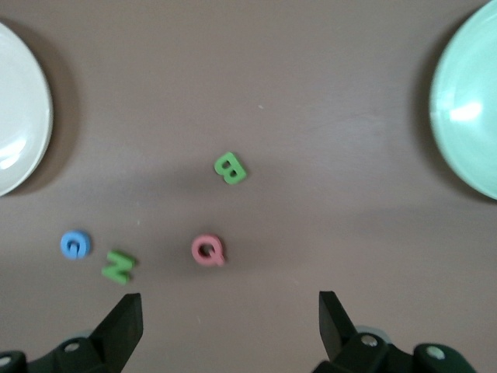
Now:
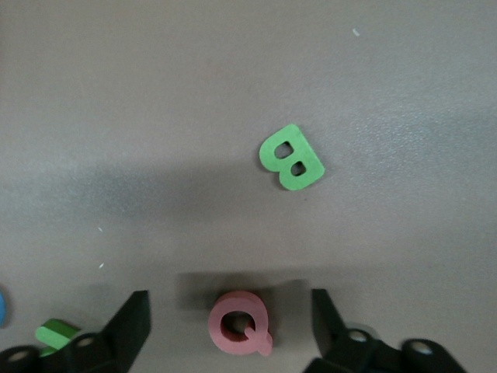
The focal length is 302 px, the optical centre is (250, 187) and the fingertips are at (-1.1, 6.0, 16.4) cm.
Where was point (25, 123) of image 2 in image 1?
[99, 150]
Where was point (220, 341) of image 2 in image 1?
[197, 258]
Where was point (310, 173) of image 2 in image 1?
[239, 176]
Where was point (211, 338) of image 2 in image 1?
[193, 256]
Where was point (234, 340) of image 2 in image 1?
[204, 258]
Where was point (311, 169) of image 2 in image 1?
[239, 174]
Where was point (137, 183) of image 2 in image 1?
[155, 180]
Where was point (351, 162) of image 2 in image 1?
[259, 171]
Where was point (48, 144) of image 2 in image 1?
[111, 161]
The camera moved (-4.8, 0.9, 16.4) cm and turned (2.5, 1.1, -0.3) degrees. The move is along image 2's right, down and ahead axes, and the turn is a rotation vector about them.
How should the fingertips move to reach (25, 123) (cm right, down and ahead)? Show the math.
In image 1: (99, 150)
Lens distortion: small
Without the rotation = (99, 150) rotated by (-2.5, -1.1, 0.3) degrees = (93, 162)
Parallax in x = 93 − 25 = 68 px
Pixels from centre = 93 − 250 = -157 px
Depth = (focal length × move right − pixels from centre × move ahead) ÷ parallax = (302 × (-4.8) − (-157) × 16.4) ÷ 68 = (-1449.6 − (-2574.8)) ÷ 68 = 1125.2 ÷ 68 = 16.5 cm
Right of the camera ≈ -12.5 cm
Down from the camera ≈ -3.5 cm
Offset = (right, down, depth) − fingertips = (-12.5, -3.5, 16.5) − (-1.1, 6.0, 16.4) = (-11.4, -9.5, 0.1) cm
Would the fingertips close on that exact spot? no
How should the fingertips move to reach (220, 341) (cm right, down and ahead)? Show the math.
In image 1: (197, 258)
Lens distortion: small
Without the rotation = (197, 258) rotated by (-2.5, -1.1, 0.3) degrees = (190, 272)
Parallax in y = 272 − 341 = -69 px
Pixels from centre = 272 − 187 = 85 px
Depth = (focal length × move down − pixels from centre × move ahead) ÷ parallax = (302 × 0.9 − 85 × 16.4) ÷ (-69) = (271.8 − 1394) ÷ (-69) = -1122.2 ÷ (-69) = 16.3 cm
Right of the camera = (x − centre x) × depth ÷ focal length = (220 − 250) × 16.3 ÷ 302 = -1.6 cm
Down from the camera = (y − centre y) × depth ÷ focal length = (341 − 187) × 16.3 ÷ 302 = 8.3 cm
Offset = (right, down, depth) − fingertips = (-1.6, 8.3, 16.3) − (-1.1, 6.0, 16.4) = (-0.5, 2.3, -0.1) cm
Would the fingertips close on that exact spot? no
